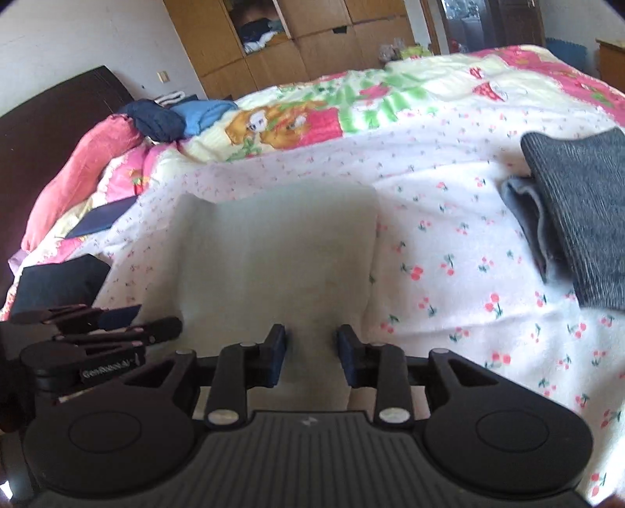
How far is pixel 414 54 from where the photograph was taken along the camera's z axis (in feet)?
4.772

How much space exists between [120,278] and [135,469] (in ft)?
1.235

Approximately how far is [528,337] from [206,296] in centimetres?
23.0

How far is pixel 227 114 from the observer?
2.567ft

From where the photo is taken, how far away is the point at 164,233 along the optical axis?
1.261 ft

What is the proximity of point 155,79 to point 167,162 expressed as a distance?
1.439 m

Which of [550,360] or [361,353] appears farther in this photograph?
[550,360]

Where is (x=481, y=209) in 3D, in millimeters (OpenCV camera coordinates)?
(164, -51, 240)

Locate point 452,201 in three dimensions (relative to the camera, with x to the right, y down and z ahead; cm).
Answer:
(13.9, -6.0, 25.5)

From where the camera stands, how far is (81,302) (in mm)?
324

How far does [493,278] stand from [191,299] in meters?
0.227

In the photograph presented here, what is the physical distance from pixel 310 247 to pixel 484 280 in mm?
131

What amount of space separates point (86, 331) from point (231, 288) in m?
0.144

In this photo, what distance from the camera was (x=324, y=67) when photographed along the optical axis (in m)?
1.754

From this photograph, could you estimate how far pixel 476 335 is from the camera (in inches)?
6.48

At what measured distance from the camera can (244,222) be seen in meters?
0.233

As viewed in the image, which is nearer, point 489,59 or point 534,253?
point 534,253

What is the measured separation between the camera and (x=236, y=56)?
1750mm

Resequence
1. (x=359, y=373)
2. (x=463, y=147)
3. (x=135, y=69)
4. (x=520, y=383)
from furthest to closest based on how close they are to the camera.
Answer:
(x=135, y=69) > (x=463, y=147) > (x=520, y=383) > (x=359, y=373)

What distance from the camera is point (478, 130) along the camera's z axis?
346 millimetres

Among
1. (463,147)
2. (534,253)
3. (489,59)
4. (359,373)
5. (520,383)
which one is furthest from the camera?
(489,59)

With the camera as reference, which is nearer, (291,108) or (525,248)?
(525,248)

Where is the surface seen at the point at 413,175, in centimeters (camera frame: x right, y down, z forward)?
(11.6, -9.7, 29.9)
